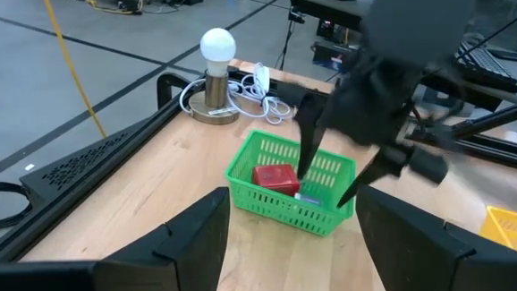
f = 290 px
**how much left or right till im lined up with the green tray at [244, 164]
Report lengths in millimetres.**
left 39

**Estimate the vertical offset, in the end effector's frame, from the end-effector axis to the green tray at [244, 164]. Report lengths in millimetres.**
down 103

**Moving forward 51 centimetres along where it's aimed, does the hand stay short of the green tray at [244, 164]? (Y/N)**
N

